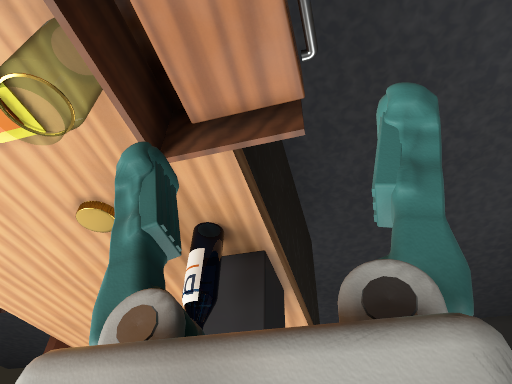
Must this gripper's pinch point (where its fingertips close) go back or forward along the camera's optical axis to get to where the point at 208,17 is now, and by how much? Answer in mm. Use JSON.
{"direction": "forward", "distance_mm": 199}

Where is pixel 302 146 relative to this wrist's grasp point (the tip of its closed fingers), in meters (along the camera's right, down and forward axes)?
(0.197, -0.179, 1.417)

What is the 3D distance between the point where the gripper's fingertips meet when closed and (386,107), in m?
0.039

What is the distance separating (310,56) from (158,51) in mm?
153

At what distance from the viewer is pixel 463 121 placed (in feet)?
4.678

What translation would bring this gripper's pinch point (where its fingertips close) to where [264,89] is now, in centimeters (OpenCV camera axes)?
(0.5, -9.0, 25.1)

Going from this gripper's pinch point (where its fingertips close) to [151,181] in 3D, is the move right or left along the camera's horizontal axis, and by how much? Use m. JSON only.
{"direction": "left", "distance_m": 0.036}

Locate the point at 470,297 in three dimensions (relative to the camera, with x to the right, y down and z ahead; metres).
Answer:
(0.038, 0.018, 0.062)

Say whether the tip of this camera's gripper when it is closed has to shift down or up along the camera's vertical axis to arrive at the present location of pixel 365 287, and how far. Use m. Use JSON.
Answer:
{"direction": "down", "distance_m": 0.035}

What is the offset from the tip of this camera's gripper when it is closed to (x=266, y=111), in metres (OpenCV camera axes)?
(0.008, -0.077, 0.295)

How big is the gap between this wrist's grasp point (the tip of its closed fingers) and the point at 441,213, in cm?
6.3

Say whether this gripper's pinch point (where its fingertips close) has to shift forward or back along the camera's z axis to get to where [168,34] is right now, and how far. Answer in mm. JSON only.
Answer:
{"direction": "forward", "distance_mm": 211}

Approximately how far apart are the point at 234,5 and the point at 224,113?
0.375 feet

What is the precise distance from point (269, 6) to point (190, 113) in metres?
0.141

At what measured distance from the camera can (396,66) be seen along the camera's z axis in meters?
1.261

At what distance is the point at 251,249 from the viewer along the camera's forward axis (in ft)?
2.429

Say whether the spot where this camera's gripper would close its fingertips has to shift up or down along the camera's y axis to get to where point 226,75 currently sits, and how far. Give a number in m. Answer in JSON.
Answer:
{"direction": "up", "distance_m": 0.101}

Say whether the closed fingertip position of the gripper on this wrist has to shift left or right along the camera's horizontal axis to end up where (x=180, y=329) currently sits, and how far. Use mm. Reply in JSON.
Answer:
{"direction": "left", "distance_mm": 19}

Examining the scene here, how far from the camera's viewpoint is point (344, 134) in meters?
1.487

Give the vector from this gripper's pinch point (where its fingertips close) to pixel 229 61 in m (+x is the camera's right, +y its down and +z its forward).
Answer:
(-0.030, -0.111, 0.229)
